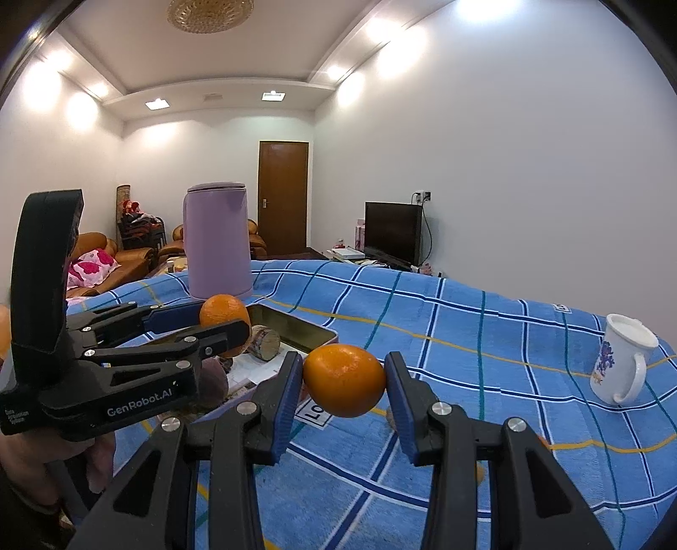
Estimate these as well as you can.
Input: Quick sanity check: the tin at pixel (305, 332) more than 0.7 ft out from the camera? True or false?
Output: True
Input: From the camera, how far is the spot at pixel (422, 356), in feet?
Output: Around 1.0 ft.
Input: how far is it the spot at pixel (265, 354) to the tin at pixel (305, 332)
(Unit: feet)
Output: Straight line: 0.2 ft.
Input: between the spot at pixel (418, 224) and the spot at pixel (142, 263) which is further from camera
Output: It would be the spot at pixel (142, 263).
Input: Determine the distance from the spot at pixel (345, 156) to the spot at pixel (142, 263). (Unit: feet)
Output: Just about 9.3 ft.
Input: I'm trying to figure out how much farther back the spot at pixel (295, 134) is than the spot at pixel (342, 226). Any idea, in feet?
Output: Approximately 2.2 ft.
